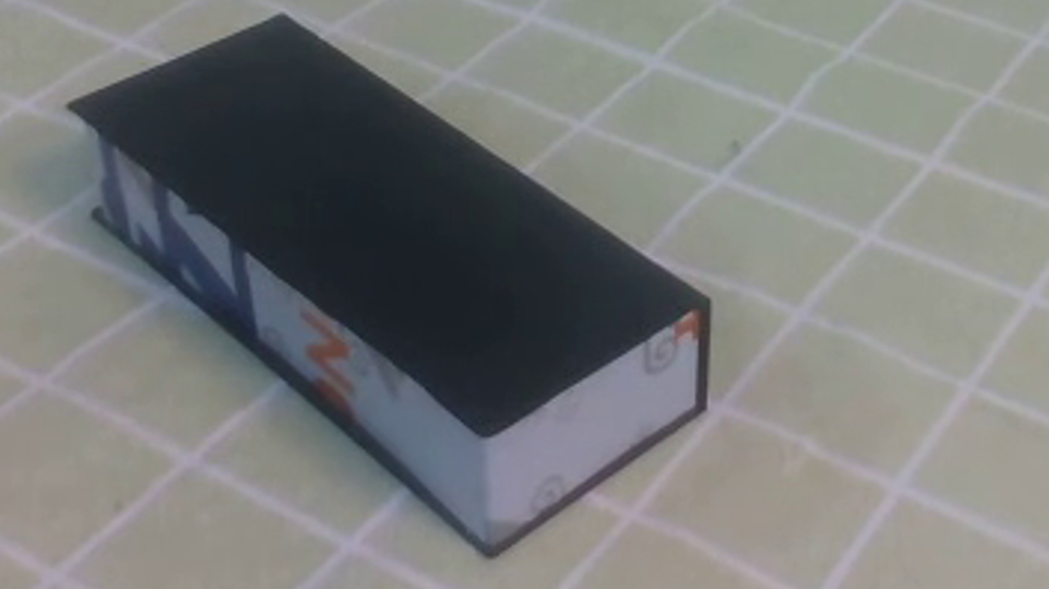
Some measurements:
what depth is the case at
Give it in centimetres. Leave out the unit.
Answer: 45
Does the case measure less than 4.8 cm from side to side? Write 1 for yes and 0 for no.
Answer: 0
